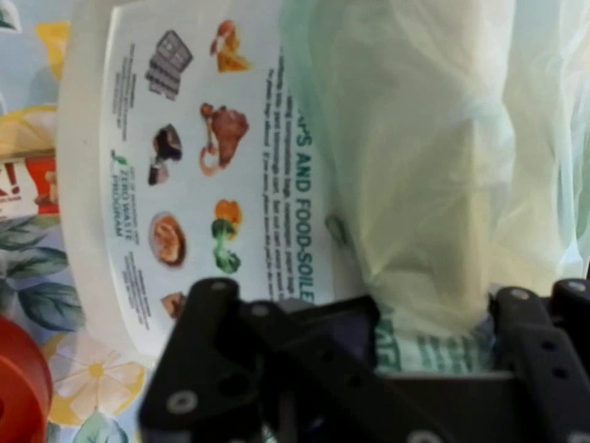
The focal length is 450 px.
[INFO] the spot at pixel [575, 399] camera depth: 3.0 in
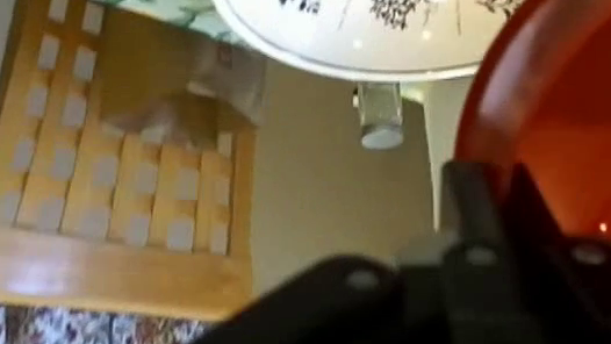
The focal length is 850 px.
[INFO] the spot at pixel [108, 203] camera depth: 39.6 in
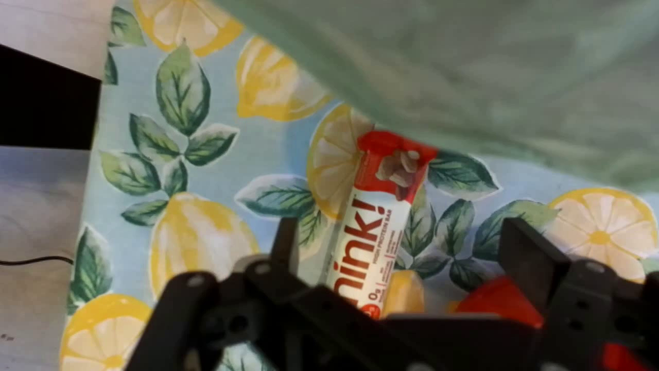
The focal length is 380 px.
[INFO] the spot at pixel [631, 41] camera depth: 8.7 in
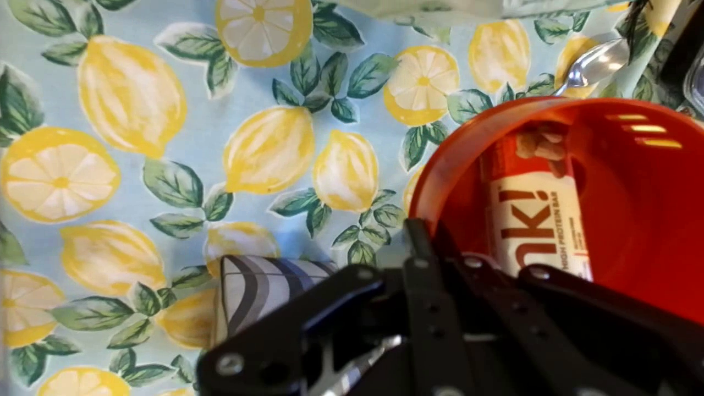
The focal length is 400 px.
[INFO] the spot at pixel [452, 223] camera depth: 7.9 in
